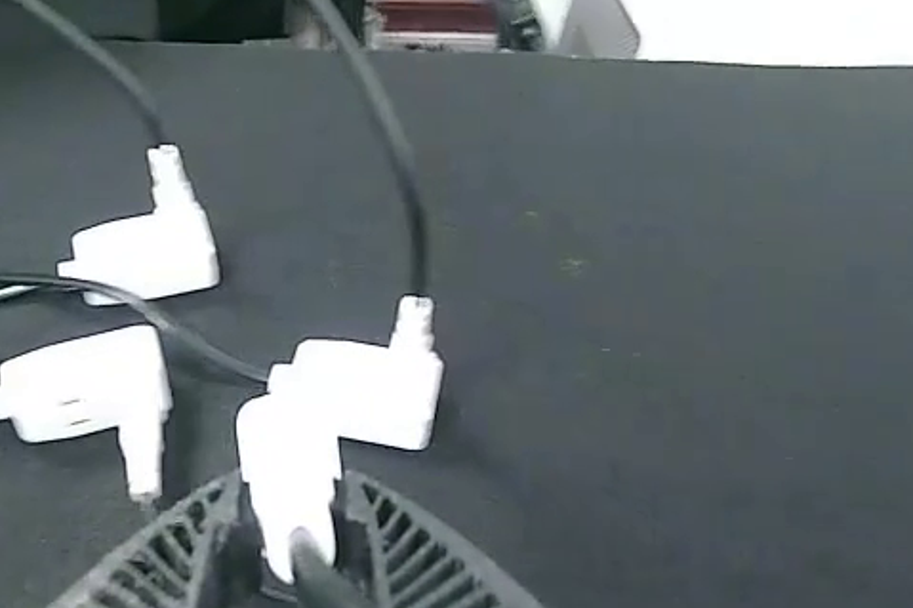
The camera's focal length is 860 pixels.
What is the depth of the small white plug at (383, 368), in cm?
29.1
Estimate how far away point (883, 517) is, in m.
0.28
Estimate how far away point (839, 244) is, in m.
0.34
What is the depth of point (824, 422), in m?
0.30
